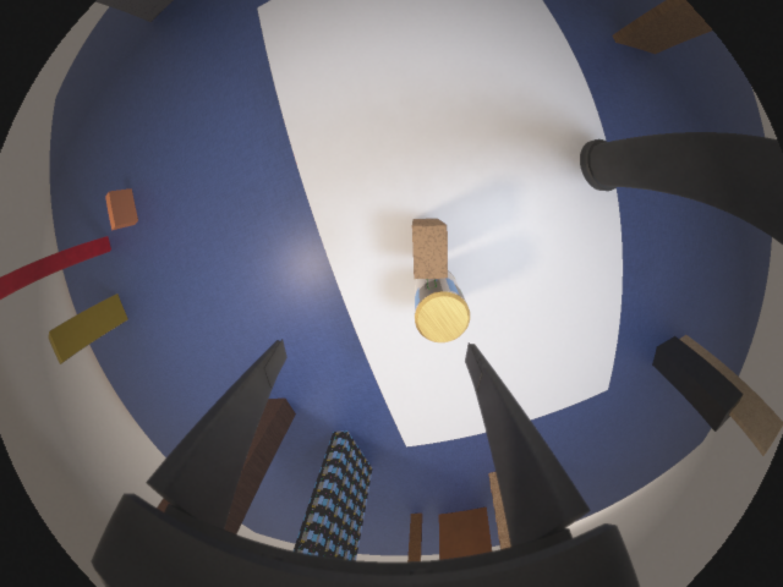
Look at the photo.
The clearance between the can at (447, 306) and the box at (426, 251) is 15mm.
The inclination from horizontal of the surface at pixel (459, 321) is 1 degree.
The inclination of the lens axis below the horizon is 69 degrees.
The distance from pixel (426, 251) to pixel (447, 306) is 66mm.
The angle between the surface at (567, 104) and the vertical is 90 degrees.
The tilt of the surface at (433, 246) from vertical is 90 degrees.
